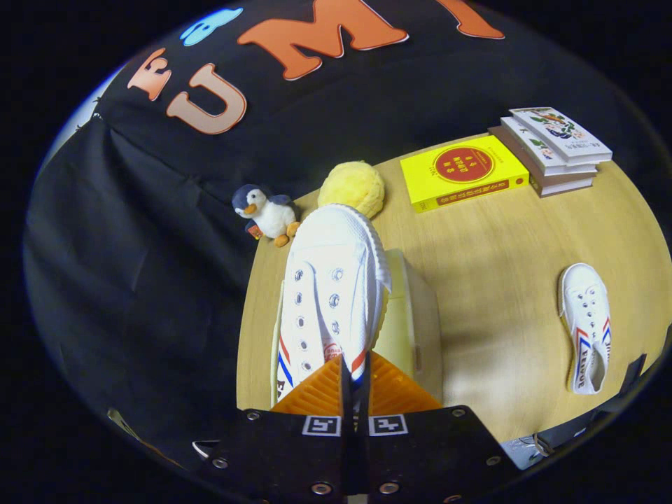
Point to the storage box, then give the depth in centimetres.
(414,315), 21.2 centimeters
Locate a wooden table and estimate the distance from the camera (centimetres).
(502,280), 30.3 centimeters
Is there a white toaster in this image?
no
Distance of the point at (304,145) from the lens?
around 70.5 centimeters
Tell me how far into the scene the point at (386,141) sits, measured from the camera.
around 63.7 centimeters
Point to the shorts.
not found
